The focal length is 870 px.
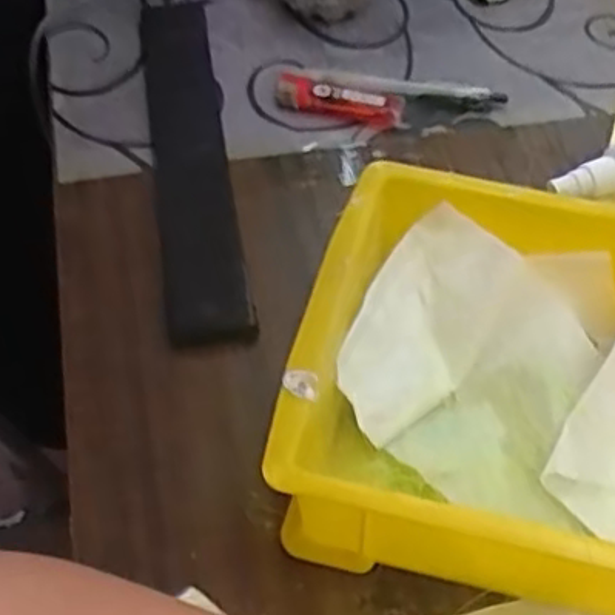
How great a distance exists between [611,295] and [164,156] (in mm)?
267

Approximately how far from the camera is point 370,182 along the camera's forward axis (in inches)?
15.80

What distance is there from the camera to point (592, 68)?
1.882ft

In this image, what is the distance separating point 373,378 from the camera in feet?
1.252

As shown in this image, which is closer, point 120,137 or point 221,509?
point 221,509

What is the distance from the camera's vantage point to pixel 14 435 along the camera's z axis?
0.867 meters

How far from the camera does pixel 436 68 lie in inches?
22.64

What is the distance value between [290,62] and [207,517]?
315 mm

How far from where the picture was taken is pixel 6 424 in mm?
855

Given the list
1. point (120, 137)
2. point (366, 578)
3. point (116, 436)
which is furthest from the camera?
point (120, 137)

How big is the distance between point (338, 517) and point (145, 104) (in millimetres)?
305

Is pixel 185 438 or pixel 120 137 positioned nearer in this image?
pixel 185 438

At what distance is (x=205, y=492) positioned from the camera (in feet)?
1.262

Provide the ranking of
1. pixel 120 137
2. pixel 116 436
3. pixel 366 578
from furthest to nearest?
pixel 120 137 → pixel 116 436 → pixel 366 578

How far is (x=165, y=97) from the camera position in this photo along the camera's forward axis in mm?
551

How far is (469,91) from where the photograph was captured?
55.0cm

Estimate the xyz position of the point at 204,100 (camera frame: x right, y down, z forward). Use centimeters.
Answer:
(-6.3, -12.6, 54.9)

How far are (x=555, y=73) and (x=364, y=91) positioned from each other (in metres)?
0.132

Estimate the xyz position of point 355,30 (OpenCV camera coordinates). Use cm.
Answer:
(3.2, -18.6, 60.6)

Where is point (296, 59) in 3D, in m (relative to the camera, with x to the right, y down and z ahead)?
(-0.007, -0.159, 0.577)

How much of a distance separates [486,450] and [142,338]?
0.174 m

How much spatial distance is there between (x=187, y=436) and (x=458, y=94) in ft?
0.937
